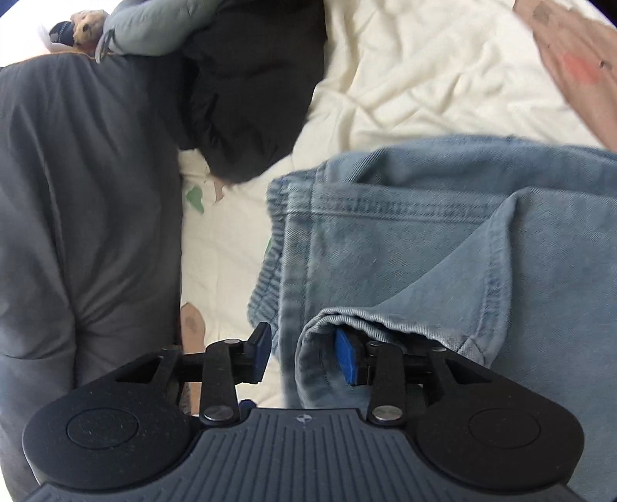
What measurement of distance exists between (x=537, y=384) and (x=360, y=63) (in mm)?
301

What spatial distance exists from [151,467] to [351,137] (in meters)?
0.252

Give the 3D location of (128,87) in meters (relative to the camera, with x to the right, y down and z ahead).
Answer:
(-0.258, -0.251, 0.290)

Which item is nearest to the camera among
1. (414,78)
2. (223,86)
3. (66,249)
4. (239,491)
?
(239,491)

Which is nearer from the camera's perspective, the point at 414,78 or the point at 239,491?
the point at 239,491

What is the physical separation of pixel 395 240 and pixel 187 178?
321 millimetres

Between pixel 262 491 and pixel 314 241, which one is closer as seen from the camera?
pixel 262 491

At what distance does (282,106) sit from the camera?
25.2 centimetres

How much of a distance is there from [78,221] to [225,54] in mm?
298

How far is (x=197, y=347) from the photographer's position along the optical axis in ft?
1.279

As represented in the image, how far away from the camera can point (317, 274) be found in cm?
18.4

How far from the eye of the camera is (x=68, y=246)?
30.5cm

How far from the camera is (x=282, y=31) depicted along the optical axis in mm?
216

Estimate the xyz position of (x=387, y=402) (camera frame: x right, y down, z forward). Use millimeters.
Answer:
(19, 34, 62)

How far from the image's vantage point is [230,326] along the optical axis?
12.95 inches

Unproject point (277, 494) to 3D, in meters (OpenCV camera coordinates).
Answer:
(-0.005, 0.037, 0.035)

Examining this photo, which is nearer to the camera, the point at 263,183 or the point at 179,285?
the point at 263,183

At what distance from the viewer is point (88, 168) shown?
298mm

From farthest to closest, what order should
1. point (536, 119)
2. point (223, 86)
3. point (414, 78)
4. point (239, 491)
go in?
point (223, 86), point (414, 78), point (536, 119), point (239, 491)

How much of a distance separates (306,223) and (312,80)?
0.167 meters

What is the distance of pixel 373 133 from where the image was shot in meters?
0.218

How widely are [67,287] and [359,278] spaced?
0.416 meters

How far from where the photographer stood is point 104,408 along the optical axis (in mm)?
49
